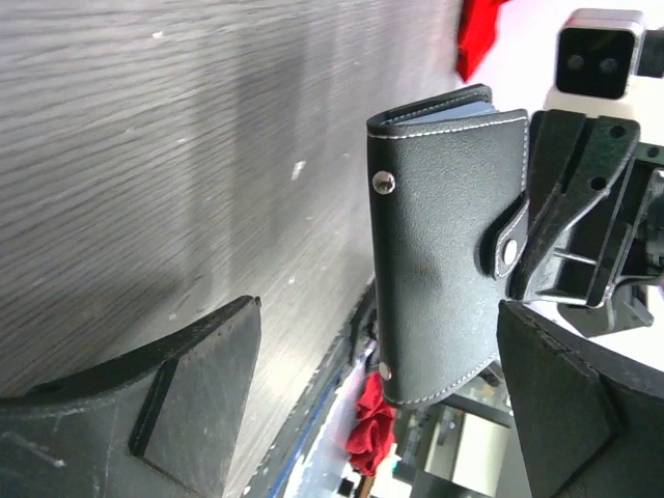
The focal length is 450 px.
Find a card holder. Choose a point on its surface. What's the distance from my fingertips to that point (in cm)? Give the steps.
Where the fingertips would meet: pixel (377, 305), depth: about 14.9 cm
Card holder: pixel (447, 165), depth: about 14.5 cm
Ahead = object depth - fingertip depth = 14.5 - 14.9 = -0.4 cm
Right of the fingertips: about 2.3 cm
Down from the fingertips: about -4.6 cm
Distance = sqrt(ahead^2 + right^2 + down^2) = sqrt((-0.4)^2 + 2.3^2 + (-4.6)^2) = 5.2 cm
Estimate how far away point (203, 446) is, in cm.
10.2
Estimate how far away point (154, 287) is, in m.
0.12
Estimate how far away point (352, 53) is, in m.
0.21
